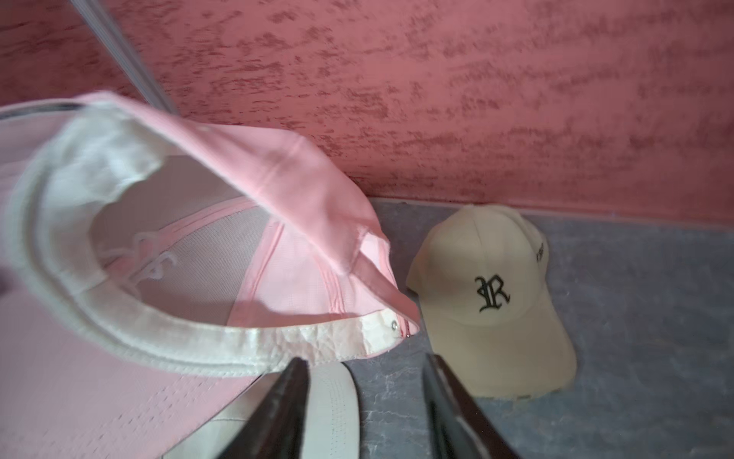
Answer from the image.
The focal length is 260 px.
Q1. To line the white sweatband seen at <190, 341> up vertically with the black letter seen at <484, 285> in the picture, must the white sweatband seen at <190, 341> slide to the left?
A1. no

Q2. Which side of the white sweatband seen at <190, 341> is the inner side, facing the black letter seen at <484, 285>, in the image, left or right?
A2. right

